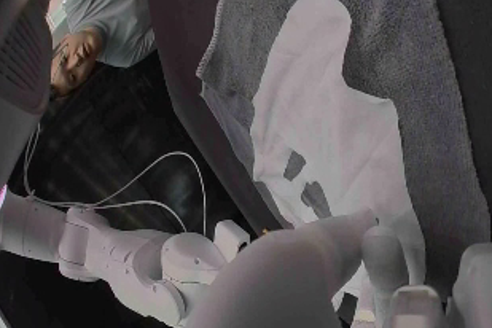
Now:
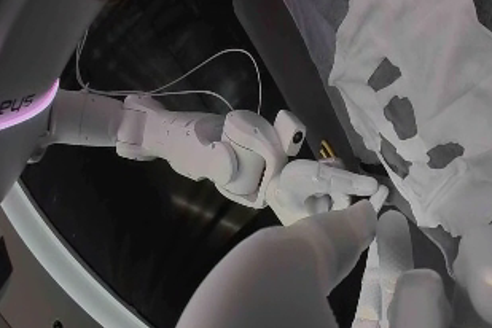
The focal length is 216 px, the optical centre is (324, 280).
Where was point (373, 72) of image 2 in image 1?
[286, 165]
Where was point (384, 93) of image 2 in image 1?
[297, 181]
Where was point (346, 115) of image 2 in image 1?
[275, 206]
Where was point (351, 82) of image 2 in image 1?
[271, 176]
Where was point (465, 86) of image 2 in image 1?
[362, 159]
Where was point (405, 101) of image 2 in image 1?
[315, 185]
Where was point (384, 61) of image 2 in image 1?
[292, 153]
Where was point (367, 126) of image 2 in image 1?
[293, 214]
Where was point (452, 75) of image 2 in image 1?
[348, 152]
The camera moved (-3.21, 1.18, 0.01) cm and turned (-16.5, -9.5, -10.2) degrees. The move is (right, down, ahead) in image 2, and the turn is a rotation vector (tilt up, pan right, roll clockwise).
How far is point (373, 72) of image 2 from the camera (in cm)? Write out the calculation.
In image 1: (286, 165)
Lens distortion: too large to triangulate
Estimated depth ≈ 16.4 cm
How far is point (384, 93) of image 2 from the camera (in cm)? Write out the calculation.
In image 1: (297, 181)
Lens distortion: too large to triangulate
Estimated depth ≈ 17.1 cm
